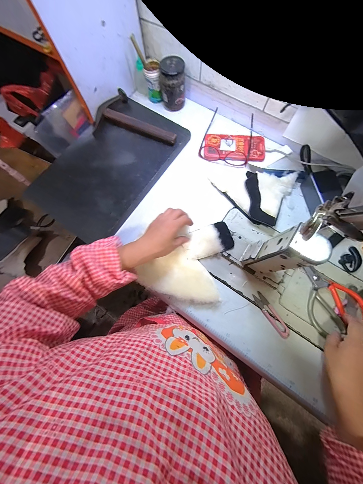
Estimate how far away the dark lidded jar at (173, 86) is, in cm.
45.9
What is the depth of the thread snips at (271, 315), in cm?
36.3
